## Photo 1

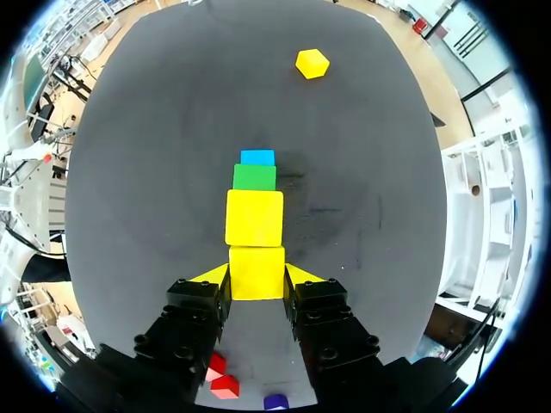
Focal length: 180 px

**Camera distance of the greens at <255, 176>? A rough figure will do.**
5 inches

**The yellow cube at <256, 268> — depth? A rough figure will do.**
4 inches

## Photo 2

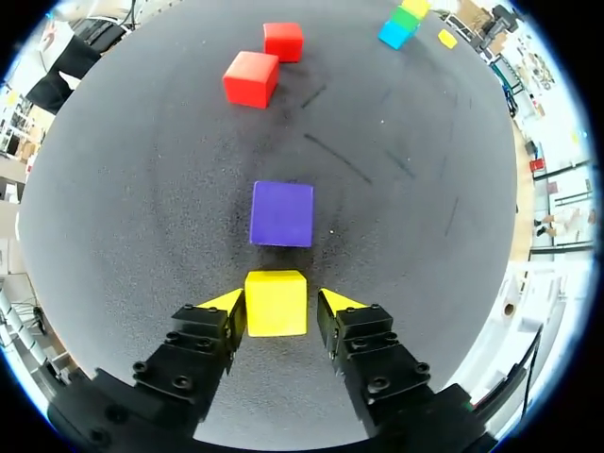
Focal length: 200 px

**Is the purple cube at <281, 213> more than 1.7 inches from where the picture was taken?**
yes

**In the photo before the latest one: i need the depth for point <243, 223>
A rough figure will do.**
4 inches

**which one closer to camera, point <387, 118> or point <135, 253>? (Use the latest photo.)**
point <135, 253>

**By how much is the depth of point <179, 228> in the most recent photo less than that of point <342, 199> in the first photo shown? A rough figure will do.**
3 inches

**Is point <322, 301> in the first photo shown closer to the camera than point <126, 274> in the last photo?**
yes

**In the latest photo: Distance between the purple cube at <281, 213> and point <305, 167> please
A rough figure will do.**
2 inches

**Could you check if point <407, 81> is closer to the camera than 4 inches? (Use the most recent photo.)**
no

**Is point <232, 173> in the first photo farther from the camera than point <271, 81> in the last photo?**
yes

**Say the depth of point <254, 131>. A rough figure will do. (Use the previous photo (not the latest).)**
8 inches

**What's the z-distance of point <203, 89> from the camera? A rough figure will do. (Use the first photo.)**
8 inches

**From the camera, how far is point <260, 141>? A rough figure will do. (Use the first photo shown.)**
7 inches

